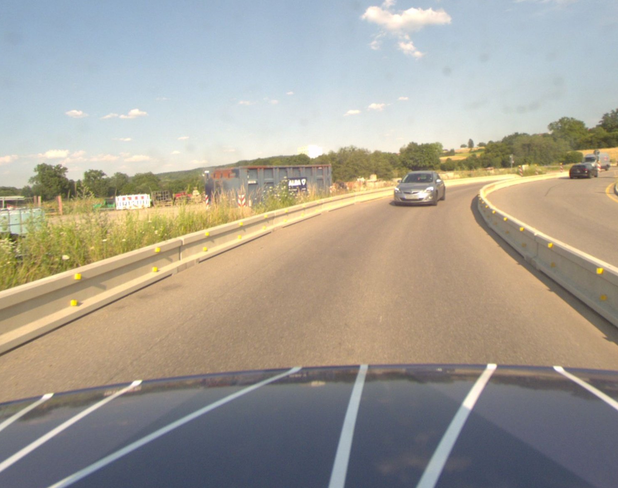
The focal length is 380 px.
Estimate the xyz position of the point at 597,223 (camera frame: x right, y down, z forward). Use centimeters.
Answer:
(810, -48, 963)

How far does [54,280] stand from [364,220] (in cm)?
874

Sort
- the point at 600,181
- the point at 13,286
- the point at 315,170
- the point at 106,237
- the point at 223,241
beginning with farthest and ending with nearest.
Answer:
the point at 600,181
the point at 315,170
the point at 223,241
the point at 106,237
the point at 13,286

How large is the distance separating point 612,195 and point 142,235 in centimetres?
2108

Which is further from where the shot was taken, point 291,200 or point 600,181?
point 600,181

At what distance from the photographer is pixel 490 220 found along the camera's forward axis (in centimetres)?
958

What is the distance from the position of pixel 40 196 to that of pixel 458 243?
2999 centimetres

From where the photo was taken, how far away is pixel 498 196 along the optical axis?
19314 mm

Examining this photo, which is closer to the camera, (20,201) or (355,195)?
(355,195)

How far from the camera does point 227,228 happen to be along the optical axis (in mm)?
8642

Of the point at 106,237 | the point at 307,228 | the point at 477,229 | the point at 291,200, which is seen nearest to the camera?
the point at 106,237

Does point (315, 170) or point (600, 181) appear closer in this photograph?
point (315, 170)

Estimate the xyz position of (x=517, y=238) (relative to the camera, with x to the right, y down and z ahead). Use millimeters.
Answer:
(3815, -72, 6496)

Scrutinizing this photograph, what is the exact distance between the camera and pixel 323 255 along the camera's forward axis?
25.0 ft

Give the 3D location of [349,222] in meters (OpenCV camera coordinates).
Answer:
(1.35, -0.71, 12.15)

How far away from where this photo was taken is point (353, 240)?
9083 millimetres

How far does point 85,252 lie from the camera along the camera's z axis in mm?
5610

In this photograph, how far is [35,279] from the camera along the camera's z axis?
199 inches

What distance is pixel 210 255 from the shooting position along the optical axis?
7.35 m

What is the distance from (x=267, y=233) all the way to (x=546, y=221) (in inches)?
319

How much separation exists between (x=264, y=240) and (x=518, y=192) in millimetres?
18141

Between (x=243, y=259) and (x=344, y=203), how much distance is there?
9114mm

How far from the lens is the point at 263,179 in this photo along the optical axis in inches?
689
